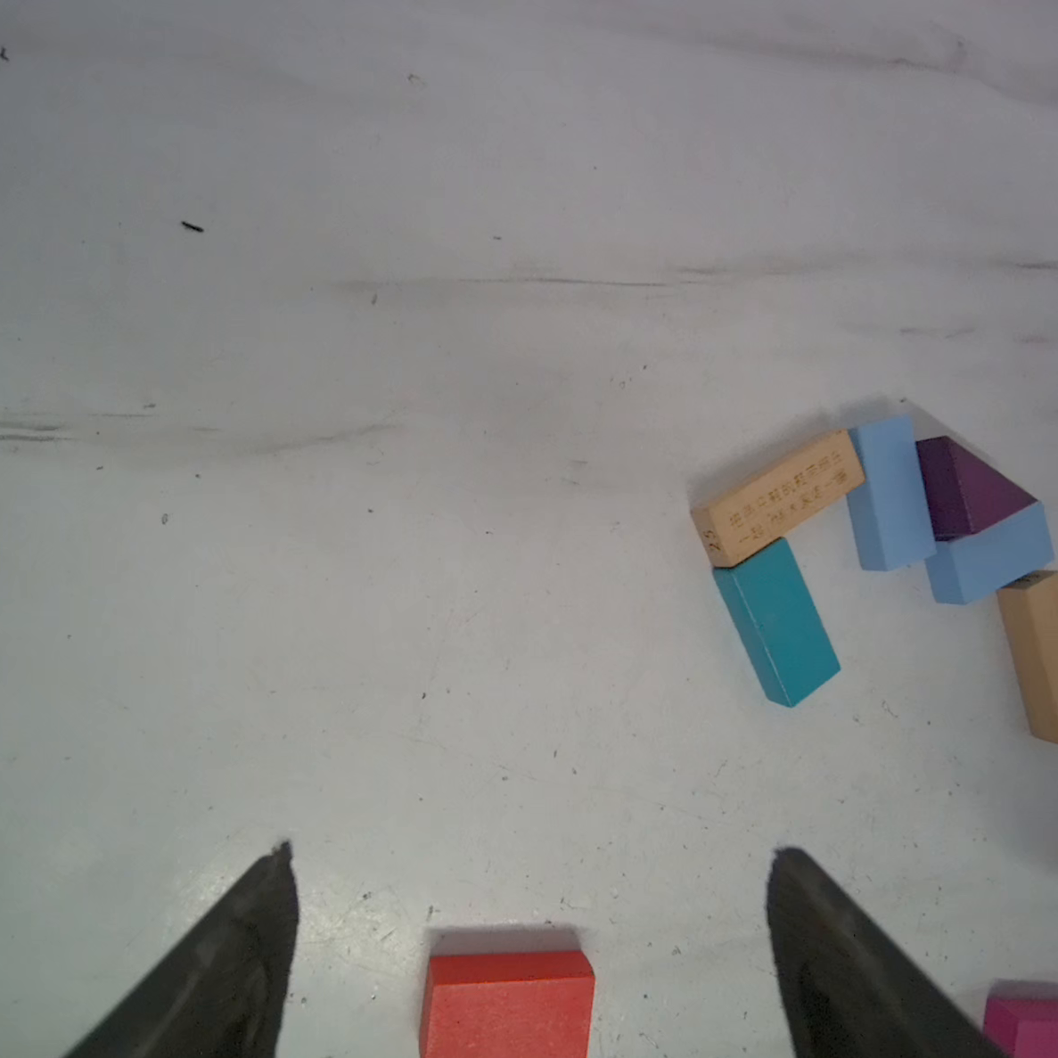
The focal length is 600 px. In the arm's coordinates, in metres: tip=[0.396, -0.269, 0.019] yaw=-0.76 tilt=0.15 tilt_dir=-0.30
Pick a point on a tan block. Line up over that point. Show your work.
Tan block: pixel (746, 518)
Going straight down, the gripper lands at: (459, 573)
Offset right in the image ≈ 0.106 m
Offset up in the image ≈ 0.003 m
Image right, in the arm's axes = (cos(yaw), sin(yaw)) = (cos(-0.76), sin(-0.76)) = (0.725, -0.689)
Image up, in the arm's axes = (-sin(yaw), cos(yaw)) = (0.689, 0.725)
Move = offset right × image right + offset up × image up = 0.106 × (0.725, -0.689) + 0.003 × (0.689, 0.725) = (0.079, -0.071) m
Goal = tip + move = (0.396, -0.269) + (0.079, -0.071) = (0.475, -0.340) m
Distance to move = √(0.079² + (-0.071)²) = 0.106 m
Lined up before moving (within 0.02 m)? 0.106 ≥ 0.02, so no
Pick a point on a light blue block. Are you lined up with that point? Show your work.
Light blue block: pixel (889, 503)
Going straight down, the gripper lands at: (459, 573)
Offset right in the image ≈ 0.176 m
Offset up in the image ≈ -0.001 m
Image right, in the arm's axes = (cos(yaw), sin(yaw)) = (cos(-0.76), sin(-0.76)) = (0.725, -0.689)
Image up, in the arm's axes = (-sin(yaw), cos(yaw)) = (0.689, 0.725)
Move = offset right × image right + offset up × image up = 0.176 × (0.725, -0.689) + (-0.001) × (0.689, 0.725) = (0.127, -0.122) m
Goal = tip + move = (0.396, -0.269) + (0.127, -0.122) = (0.523, -0.391) m
Distance to move = √(0.127² + (-0.122)²) = 0.176 m
Lined up (within 0.02 m)? 0.176 ≥ 0.02, so no
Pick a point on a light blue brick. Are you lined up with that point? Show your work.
Light blue brick: pixel (971, 566)
Going straight down, the gripper lands at: (459, 573)
Offset right in the image ≈ 0.210 m
Offset up in the image ≈ -0.024 m
Image right, in the arm's axes = (cos(yaw), sin(yaw)) = (cos(-0.76), sin(-0.76)) = (0.725, -0.689)
Image up, in the arm's axes = (-sin(yaw), cos(yaw)) = (0.689, 0.725)
Move = offset right × image right + offset up × image up = 0.210 × (0.725, -0.689) + (-0.024) × (0.689, 0.725) = (0.136, -0.162) m
Goal = tip + move = (0.396, -0.269) + (0.136, -0.162) = (0.532, -0.431) m
Distance to move = √(0.136² + (-0.162)²) = 0.212 m
Lined up (within 0.02 m)? 0.212 ≥ 0.02, so no
